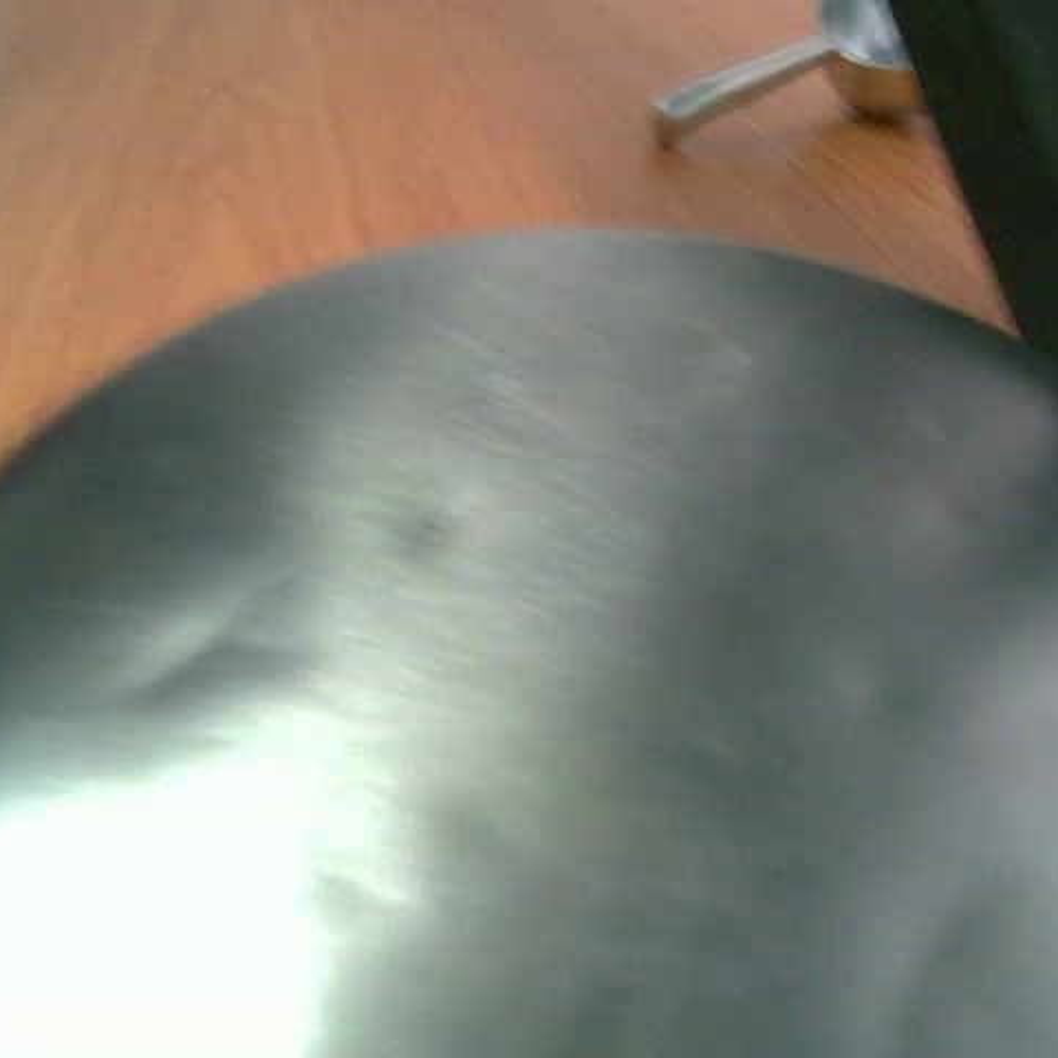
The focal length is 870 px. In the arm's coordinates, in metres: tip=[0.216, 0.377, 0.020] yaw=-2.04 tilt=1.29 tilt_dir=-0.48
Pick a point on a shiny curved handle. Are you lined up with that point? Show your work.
Shiny curved handle: pixel (724, 89)
Where the gripper would land if lowered vertically: (586, 833)
Error right in the image ≈ 0.039 m
Error up in the image ≈ 0.239 m
Image right, in the arm's axes = (cos(yaw), sin(yaw)) = (cos(-2.04), sin(-2.04)) = (-0.452, -0.892)
Image up, in the arm's axes = (-sin(yaw), cos(yaw)) = (0.892, -0.452)
Move = error right * image right + error up * image up = 0.039 * (-0.452, -0.892) + 0.239 * (0.892, -0.452) = (0.196, -0.143) m
Goal = tip + move = (0.216, 0.377) + (0.196, -0.143) = (0.412, 0.234) m
Length of the move = sqrt(0.196^2 + (-0.143)^2) = 0.243 m
Lined up (within 0.02 m)? 0.243 >= 0.02, so no
